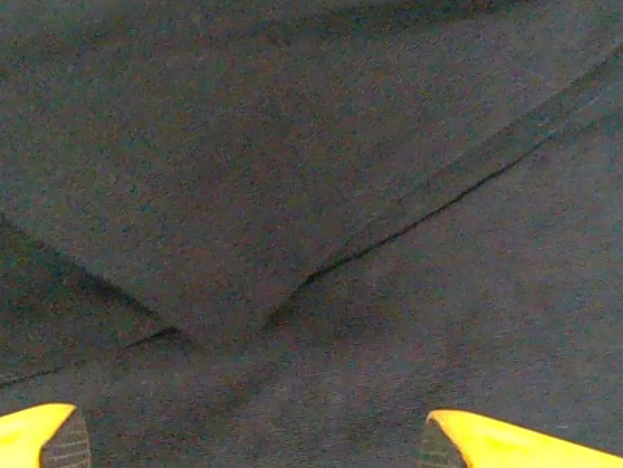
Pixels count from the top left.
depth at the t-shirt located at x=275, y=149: 13.4cm
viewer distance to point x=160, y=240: 13.6cm
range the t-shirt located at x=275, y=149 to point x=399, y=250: 3.6cm
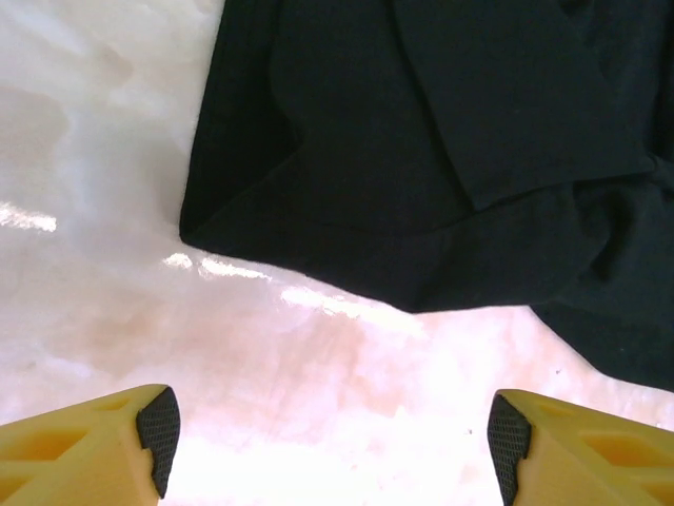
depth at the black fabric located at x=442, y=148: 17.7cm
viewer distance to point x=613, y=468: 6.0cm
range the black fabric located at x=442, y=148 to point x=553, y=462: 13.6cm
